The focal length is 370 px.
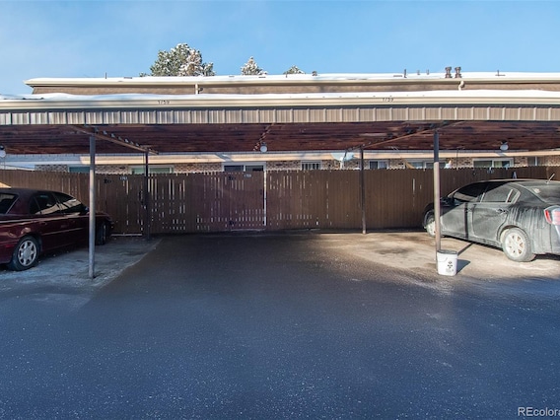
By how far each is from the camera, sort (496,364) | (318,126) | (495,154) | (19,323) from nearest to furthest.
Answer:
(496,364) < (19,323) < (318,126) < (495,154)

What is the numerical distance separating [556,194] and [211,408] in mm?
7834

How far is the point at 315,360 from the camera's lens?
3417 millimetres

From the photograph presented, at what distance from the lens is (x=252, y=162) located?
16.0 metres

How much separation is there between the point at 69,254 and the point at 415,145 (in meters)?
10.2

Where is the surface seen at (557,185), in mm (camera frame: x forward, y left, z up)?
(7982, -5740, 501)

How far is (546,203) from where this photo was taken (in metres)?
7.11

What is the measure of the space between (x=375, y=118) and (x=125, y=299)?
469cm

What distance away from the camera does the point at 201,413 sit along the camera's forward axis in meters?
2.62

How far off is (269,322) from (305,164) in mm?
12761

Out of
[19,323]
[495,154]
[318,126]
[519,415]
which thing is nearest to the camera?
[519,415]

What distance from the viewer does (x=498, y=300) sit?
5184 mm

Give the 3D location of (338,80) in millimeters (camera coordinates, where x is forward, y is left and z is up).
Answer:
(13926, -2156, 4788)

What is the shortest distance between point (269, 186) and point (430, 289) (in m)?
7.66

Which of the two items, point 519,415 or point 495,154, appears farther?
point 495,154

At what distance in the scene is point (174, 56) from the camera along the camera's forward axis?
3855 cm

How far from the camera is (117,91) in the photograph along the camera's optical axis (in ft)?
47.0

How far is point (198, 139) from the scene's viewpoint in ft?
29.4

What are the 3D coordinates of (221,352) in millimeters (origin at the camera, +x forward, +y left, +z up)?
(3552, 561, -1357)

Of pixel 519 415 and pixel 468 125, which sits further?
pixel 468 125

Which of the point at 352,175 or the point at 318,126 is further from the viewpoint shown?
the point at 352,175

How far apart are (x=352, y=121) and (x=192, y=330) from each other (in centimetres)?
405

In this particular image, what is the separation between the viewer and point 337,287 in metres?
5.79
